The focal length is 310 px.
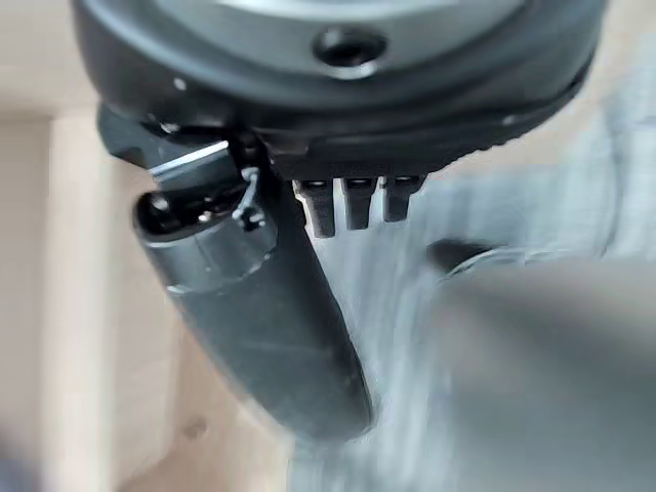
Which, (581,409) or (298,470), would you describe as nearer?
(581,409)

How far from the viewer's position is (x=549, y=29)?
0.04 metres

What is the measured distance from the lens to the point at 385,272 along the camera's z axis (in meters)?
0.59

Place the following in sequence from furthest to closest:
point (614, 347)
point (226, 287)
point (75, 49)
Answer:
point (75, 49) → point (614, 347) → point (226, 287)

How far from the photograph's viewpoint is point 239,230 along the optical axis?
0.199 feet

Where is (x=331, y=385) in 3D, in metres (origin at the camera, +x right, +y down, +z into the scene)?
(0.001, 0.036, 0.088)

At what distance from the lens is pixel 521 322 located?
144mm

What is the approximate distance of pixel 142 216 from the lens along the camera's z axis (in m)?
0.06

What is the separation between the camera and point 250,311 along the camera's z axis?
0.230ft

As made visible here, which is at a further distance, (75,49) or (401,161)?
(75,49)

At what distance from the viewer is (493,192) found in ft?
1.68

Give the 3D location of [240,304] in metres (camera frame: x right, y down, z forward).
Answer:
(-0.019, 0.011, 0.069)

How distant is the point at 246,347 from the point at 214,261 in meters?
0.03

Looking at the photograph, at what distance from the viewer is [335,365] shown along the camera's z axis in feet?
0.28

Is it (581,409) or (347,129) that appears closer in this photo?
(347,129)

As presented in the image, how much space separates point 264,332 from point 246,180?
35 millimetres

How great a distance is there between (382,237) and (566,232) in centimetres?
28.4

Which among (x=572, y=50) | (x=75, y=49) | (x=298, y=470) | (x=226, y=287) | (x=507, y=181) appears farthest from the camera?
(x=298, y=470)

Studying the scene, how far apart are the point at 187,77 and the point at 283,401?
7.8 centimetres

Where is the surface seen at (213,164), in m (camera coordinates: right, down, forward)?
(-0.021, -0.017, 0.058)

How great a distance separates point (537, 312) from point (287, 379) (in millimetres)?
120

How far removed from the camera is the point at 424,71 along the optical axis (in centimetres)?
4.5

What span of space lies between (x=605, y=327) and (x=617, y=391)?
0.02m
